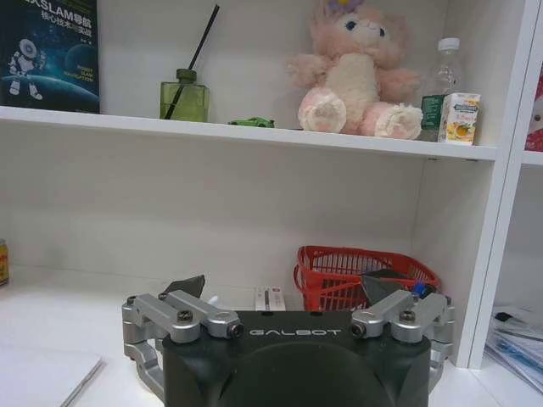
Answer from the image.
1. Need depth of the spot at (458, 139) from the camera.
Around 508 mm
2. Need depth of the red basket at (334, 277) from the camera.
Around 559 mm
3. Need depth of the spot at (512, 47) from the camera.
Around 459 mm
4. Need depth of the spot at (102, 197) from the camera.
Around 749 mm
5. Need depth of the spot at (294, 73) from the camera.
Around 586 mm
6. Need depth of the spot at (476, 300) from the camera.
Around 504 mm
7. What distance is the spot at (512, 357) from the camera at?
Around 530 mm
